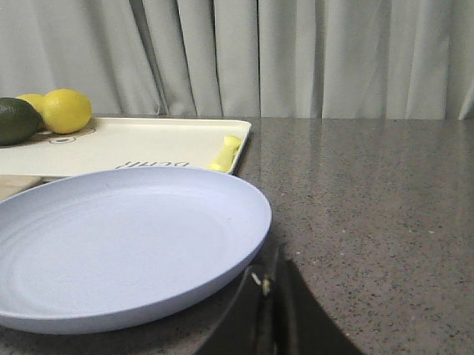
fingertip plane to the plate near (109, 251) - 186 millimeters
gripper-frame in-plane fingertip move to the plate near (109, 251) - left: 126 millimeters / down: 92 millimeters
